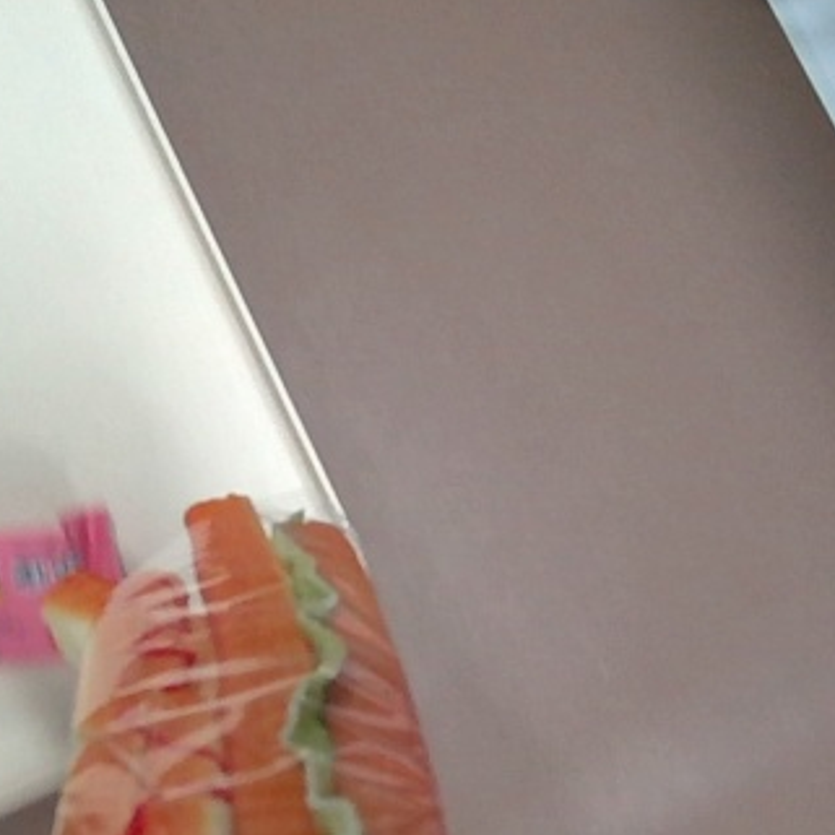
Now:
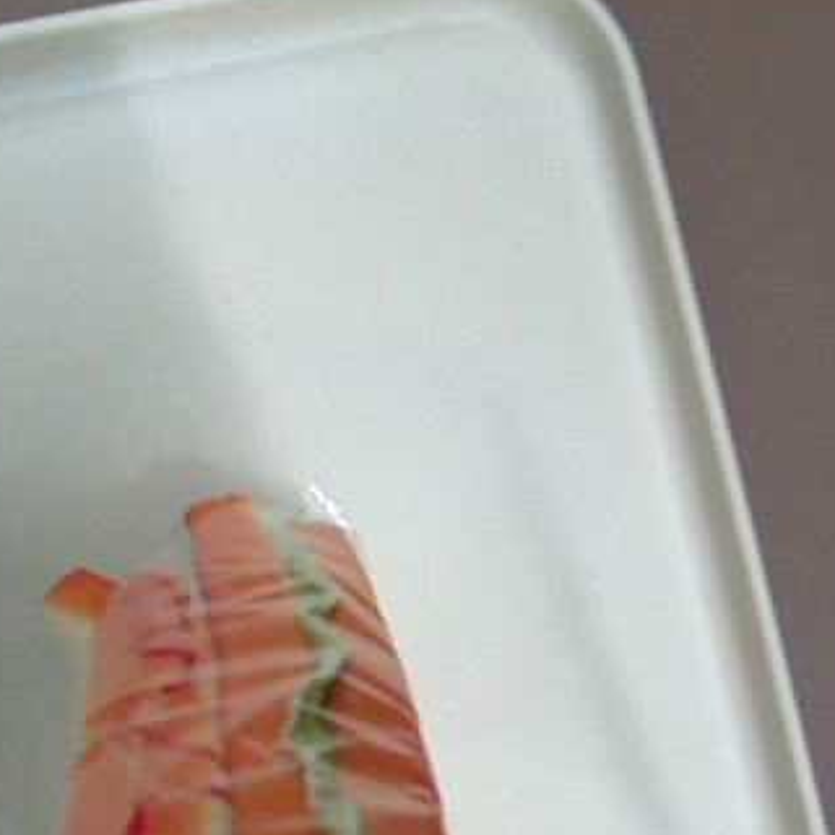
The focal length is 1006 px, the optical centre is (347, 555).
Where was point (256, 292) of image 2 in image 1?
out of view
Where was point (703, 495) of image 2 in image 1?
[105, 35]
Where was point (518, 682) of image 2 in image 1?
[20, 158]
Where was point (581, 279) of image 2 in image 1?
out of view
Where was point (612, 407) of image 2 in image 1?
out of view
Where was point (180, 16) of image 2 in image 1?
out of view
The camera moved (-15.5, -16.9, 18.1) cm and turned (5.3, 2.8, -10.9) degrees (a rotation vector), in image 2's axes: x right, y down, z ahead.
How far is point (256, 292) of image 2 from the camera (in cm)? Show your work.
In image 1: out of view, so can't triangulate
Depth by eye ≈ 21.1 cm
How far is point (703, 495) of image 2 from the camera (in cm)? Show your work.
In image 1: (105, 35)
Lens distortion: small
Corrected for the turn = (105, 35) rotated by (-5.3, -2.8, 10.9) degrees = (156, 104)
Shift in x = 156 − 703 = -547 px
Pixels from centre = 156 − 347 = -191 px
Depth = (focal length × move right − pixels from centre × move ahead) / shift = (1006 × (-15.5) − (-191) × 18.1) / (-547) = (-15593 − (-3457.1)) / (-547) = -12135.9 / (-547) = 22.2 cm
